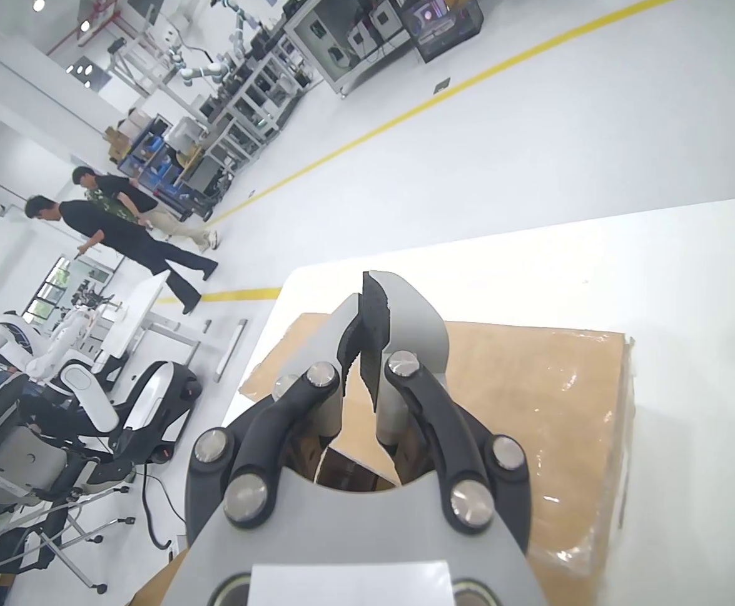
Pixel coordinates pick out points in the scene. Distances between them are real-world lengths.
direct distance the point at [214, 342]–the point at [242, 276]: 0.66 m.
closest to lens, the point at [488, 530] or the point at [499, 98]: The point at [488, 530].
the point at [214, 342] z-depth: 2.45 m.
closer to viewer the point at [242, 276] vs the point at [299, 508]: The point at [299, 508].
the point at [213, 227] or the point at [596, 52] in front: The point at [596, 52].
